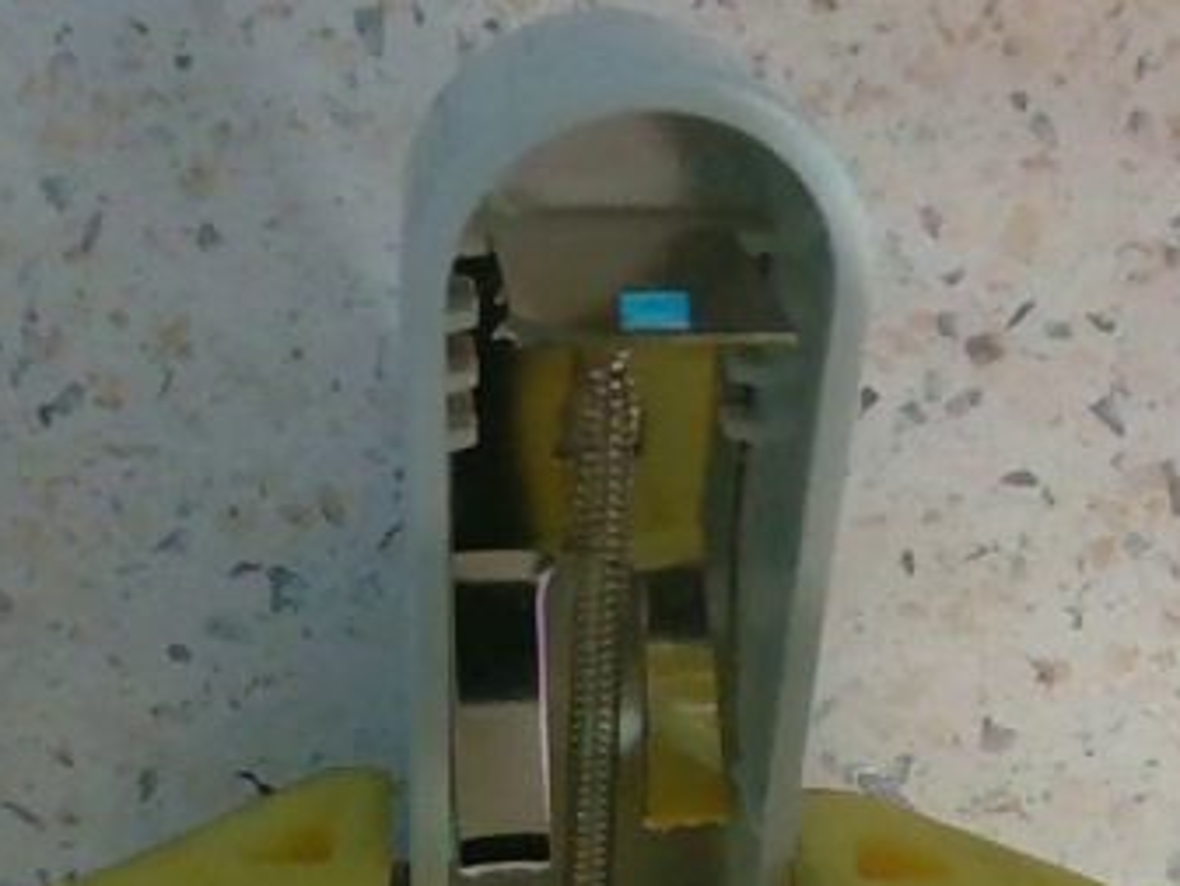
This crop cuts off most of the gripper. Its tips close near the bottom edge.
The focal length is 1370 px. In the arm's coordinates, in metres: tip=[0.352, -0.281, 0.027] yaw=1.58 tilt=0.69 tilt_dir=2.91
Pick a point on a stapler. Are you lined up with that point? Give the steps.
Stapler: pixel (632, 541)
Going straight down, the gripper lands at: (596, 863)
Offset right in the picture ≈ -0.002 m
Offset up in the picture ≈ 0.021 m
Picture right, in the arm's axes = (cos(yaw), sin(yaw)) = (cos(1.58), sin(1.58)) = (-0.009, 1.000)
Picture up, in the arm's axes = (-sin(yaw), cos(yaw)) = (-1.000, -0.009)
Move = offset right × picture right + offset up × picture up = -0.002 × (-0.009, 1.000) + 0.021 × (-1.000, -0.009) = (-0.021, -0.002) m
New position = tip + move = (0.352, -0.281) + (-0.021, -0.002) = (0.331, -0.283) m
Distance to move = √((-0.021)² + (-0.002)²) = 0.021 m
Lined up (within 0.02 m)? 0.021 ≥ 0.02, so no
